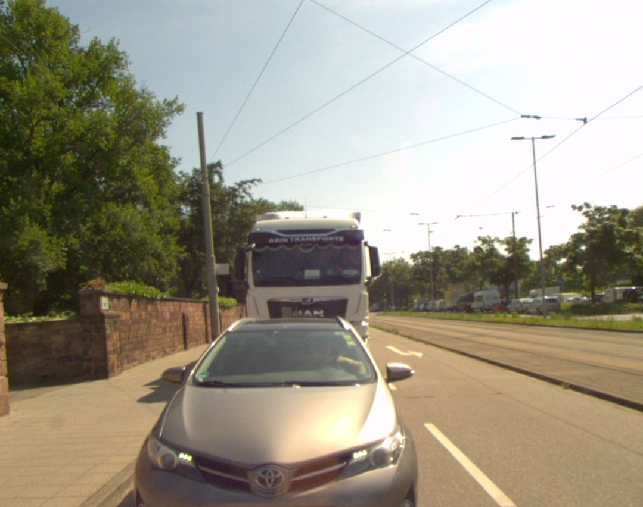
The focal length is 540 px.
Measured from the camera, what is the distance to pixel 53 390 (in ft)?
38.6

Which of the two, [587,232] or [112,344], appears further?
[587,232]

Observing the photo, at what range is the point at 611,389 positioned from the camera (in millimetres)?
9247

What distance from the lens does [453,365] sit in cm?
1443

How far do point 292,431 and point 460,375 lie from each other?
10.0 meters

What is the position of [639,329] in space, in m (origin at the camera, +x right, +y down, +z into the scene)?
(11.43, 2.80, 19.42)

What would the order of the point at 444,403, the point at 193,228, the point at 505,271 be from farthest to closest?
the point at 505,271 > the point at 193,228 > the point at 444,403

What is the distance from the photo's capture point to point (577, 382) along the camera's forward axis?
10171 millimetres

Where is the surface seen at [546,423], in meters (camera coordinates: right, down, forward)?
(3.11, 2.36, 7.27)

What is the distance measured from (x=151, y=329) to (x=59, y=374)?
12.2 ft

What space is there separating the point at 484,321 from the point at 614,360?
23.7m

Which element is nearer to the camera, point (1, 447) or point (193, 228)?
point (1, 447)

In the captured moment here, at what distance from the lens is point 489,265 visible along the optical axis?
65.8m

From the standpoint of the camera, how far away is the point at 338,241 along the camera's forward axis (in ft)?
35.7

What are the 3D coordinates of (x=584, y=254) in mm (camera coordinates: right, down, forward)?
(21784, 332, 45377)

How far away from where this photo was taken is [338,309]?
10.5m

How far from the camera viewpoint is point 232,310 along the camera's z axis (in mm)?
31212

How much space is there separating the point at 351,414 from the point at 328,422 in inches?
7.2

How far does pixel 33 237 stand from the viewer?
23.6m

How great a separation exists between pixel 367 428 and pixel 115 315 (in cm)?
1146

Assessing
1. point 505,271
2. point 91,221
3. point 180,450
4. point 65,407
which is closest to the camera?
point 180,450

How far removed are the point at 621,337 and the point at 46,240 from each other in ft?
76.5

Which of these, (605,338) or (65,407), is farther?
(605,338)
